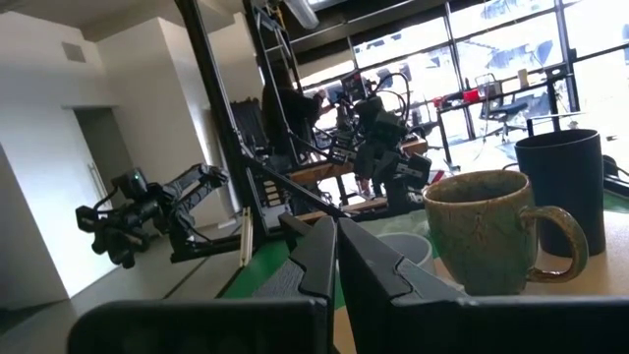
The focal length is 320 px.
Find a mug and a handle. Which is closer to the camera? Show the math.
Mug: at (484, 212), depth ≈ 29.5 cm
Handle: at (551, 212), depth ≈ 26.7 cm
Comparison: 26.7 < 29.5
Closer to the camera: handle
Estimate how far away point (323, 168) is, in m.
2.01
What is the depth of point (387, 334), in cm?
6.4
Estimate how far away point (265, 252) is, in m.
0.75
